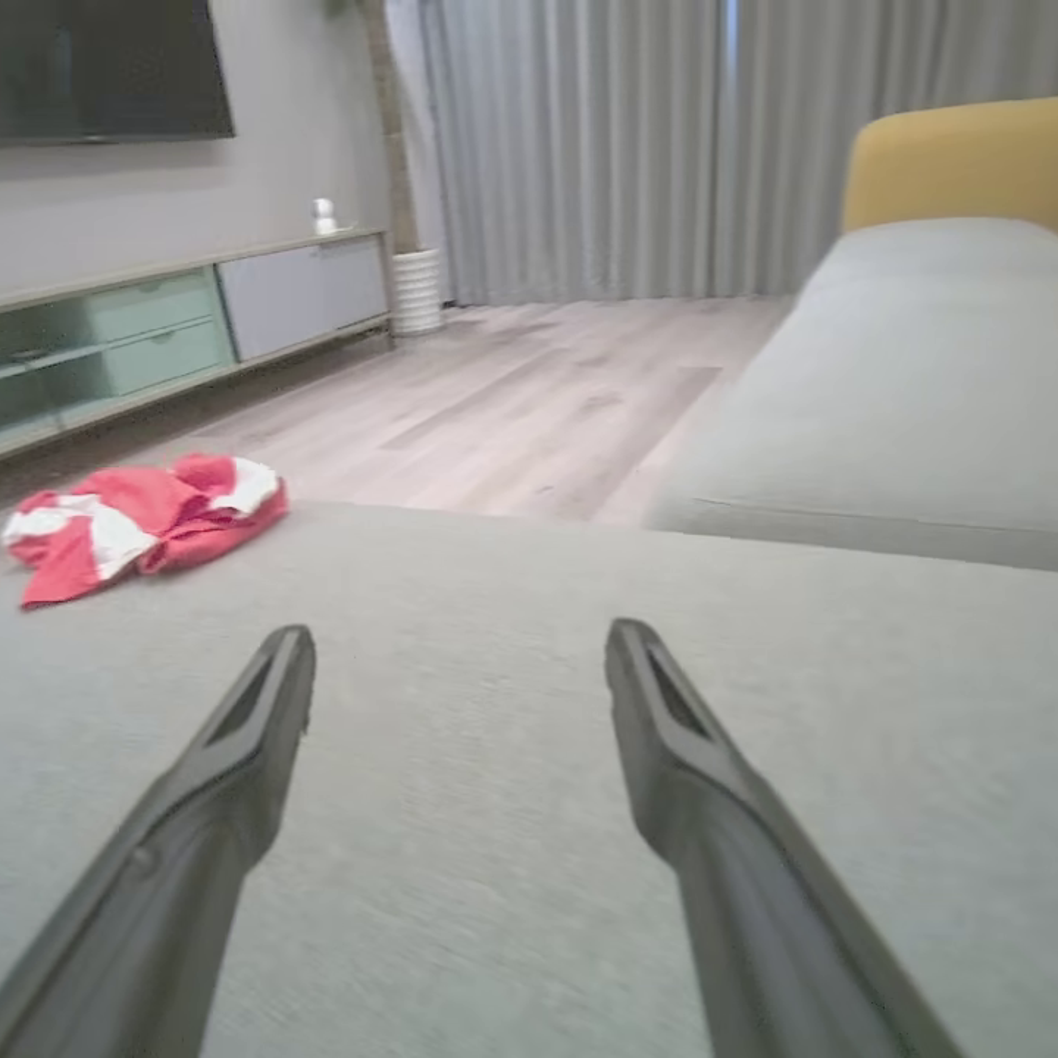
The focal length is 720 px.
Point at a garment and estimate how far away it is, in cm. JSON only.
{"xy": [150, 519], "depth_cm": 52.0}
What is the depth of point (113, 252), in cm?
238.0
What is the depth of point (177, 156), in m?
2.51
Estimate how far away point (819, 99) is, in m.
2.91
